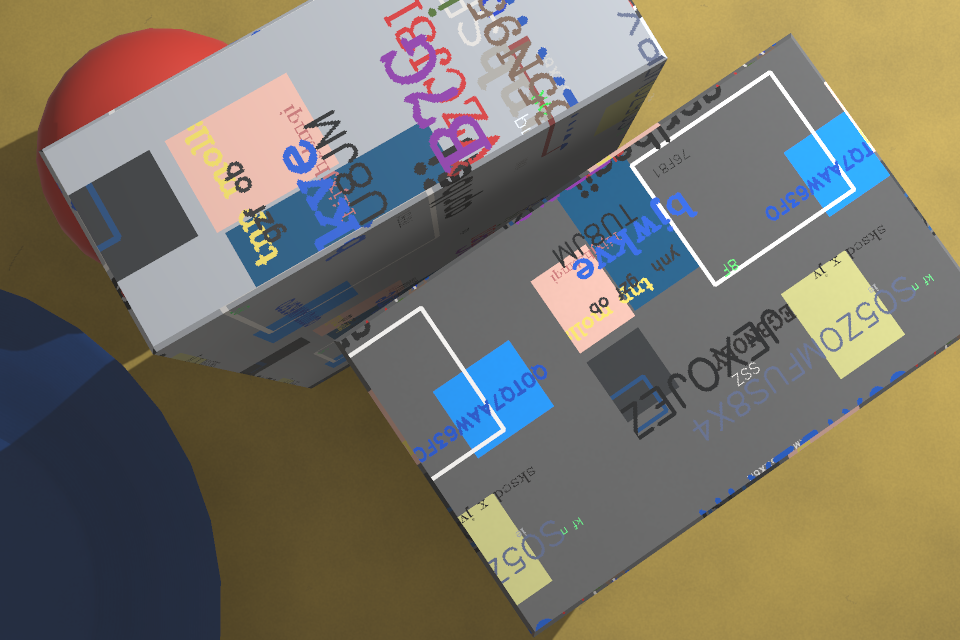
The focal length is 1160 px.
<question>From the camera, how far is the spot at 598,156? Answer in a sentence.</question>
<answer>I'd say 234 millimeters.</answer>
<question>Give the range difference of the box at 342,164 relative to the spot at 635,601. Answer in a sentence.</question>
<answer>My estimate is -174 millimeters.</answer>
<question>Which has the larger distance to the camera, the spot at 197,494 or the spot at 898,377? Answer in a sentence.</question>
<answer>The spot at 197,494 is deeper.</answer>
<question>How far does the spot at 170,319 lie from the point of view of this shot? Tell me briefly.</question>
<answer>174 millimeters or so.</answer>
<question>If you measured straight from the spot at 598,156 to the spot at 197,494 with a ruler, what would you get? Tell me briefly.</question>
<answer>Approximately 162 millimeters.</answer>
